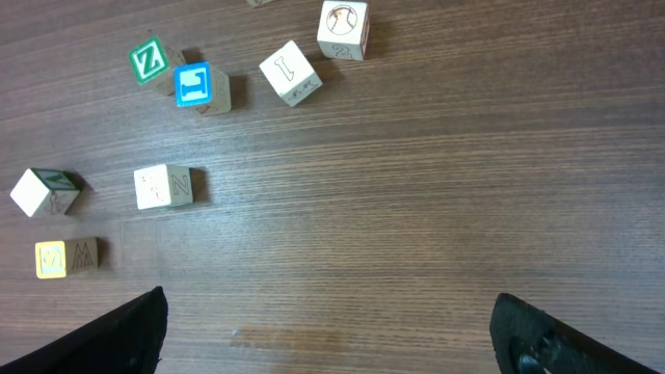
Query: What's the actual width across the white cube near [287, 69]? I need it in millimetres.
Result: Approximately 29 millimetres.
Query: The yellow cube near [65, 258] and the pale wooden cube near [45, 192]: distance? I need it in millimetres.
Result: Approximately 57 millimetres.
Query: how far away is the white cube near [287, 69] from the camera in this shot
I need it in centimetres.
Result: Approximately 23.3 centimetres.
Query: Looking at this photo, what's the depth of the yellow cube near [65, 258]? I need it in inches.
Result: Approximately 10.6 inches.
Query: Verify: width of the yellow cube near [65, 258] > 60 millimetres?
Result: No.
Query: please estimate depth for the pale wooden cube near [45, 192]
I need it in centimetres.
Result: Approximately 27.4 centimetres.
